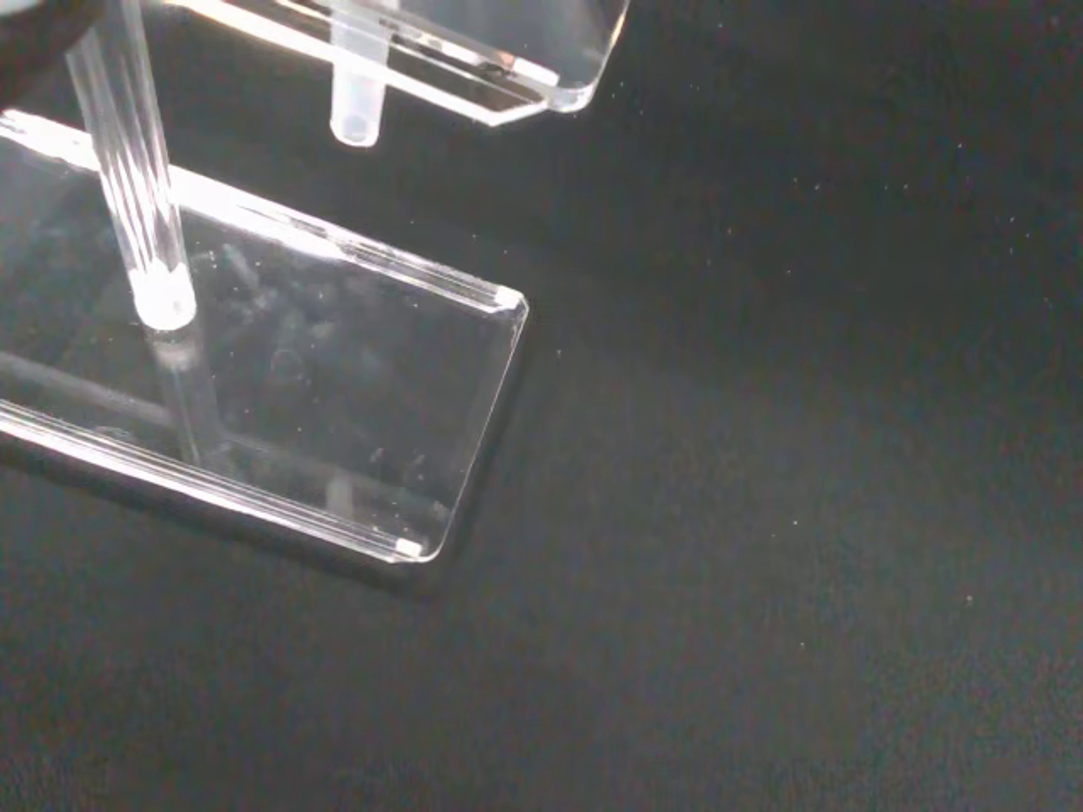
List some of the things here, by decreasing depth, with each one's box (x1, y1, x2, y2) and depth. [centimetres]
- clear plastic test tube: [68, 0, 196, 332]; 21.5 cm
- clear plastic test tube: [330, 0, 389, 147]; 20.4 cm

